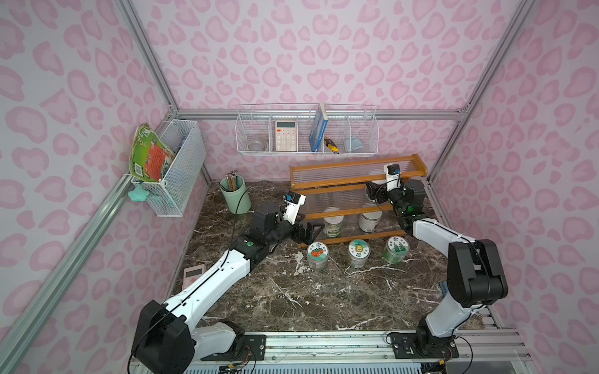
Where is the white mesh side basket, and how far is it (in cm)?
(168, 196), 73.8 cm
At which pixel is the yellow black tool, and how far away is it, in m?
(331, 146), 0.947 m
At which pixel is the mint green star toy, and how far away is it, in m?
(138, 194), 0.637 m
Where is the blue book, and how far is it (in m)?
(320, 124), 0.873 m
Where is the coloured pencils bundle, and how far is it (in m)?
(232, 175), 1.008 m
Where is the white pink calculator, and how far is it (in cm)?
(286, 139), 96.1 cm
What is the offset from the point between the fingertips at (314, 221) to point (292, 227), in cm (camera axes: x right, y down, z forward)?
-6.7, 0.9, -8.5
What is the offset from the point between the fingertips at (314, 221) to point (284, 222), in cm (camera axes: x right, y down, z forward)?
-8.9, -0.4, -8.2
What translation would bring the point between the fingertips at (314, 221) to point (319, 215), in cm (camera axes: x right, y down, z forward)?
2.4, -1.0, 11.8
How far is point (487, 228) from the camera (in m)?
0.91
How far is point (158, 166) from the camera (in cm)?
79.1
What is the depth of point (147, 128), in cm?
72.2
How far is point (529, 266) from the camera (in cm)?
73.5
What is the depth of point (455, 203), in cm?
109.3
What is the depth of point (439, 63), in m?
0.85
